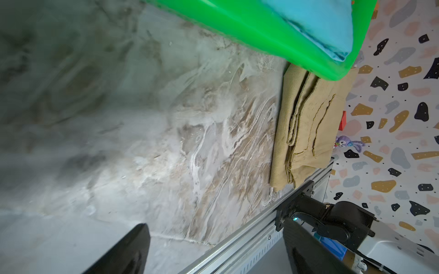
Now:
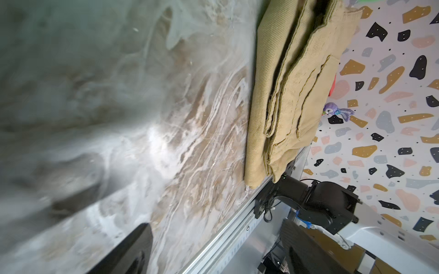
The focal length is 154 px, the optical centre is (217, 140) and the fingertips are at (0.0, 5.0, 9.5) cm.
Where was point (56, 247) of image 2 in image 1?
[175, 172]
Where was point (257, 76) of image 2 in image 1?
[283, 102]
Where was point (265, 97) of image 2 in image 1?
[288, 116]
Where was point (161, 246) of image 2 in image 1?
[212, 208]
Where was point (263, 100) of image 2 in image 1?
[286, 117]
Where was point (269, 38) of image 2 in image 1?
[291, 80]
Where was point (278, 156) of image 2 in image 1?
[297, 165]
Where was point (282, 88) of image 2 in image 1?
[300, 111]
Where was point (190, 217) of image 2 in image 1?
[231, 195]
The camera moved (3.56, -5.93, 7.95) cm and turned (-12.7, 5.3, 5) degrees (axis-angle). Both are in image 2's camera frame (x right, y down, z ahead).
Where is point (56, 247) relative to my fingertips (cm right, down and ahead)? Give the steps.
In image 1: (175, 172)
Lens distortion: small
Corrected for the turn = (175, 172) rotated by (12.7, -5.3, -5) degrees = (162, 142)
Parallax in x = 162 - 56 = 106 px
Pixels from centre = 162 - 217 = -55 px
Depth = (focal length · move right - pixels from centre · move ahead) / parallax = (154 · 3.56 - (-55) · 7.95) / 106 = (548.24 - (-437.25)) / 106 = 985.49 / 106 = 9.3 cm
Right of the camera ≈ -9.7 cm
Down from the camera ≈ 6.1 cm
Offset = (right, down, depth) - fingertips = (-9.7, 6.1, 9.3) - (0.0, 5.0, 9.5) = (-9.7, 1.1, -0.2) cm
Would closing now pinch that exact spot? no
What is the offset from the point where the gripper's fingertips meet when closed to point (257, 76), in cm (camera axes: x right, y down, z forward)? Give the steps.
In image 1: (283, 102)
Lens distortion: small
Corrected for the turn = (283, 102) rotated by (12.7, -5.3, -5) degrees = (266, 60)
Parallax in y = 60 - 76 = -16 px
Pixels from centre = 60 - 140 = -80 px
Depth = (focal length · move down - pixels from centre · move ahead) / parallax = (154 · (-5.93) - (-80) · 7.95) / (-16) = (-913.22 - (-636)) / (-16) = -277.22 / (-16) = 17.3 cm
Right of the camera ≈ 4.6 cm
Down from the camera ≈ -6.8 cm
Offset = (right, down, depth) - fingertips = (4.6, -6.8, 17.3) - (0.0, 5.0, 9.5) = (4.6, -11.8, 7.8) cm
Would closing now pinch that exact spot? no
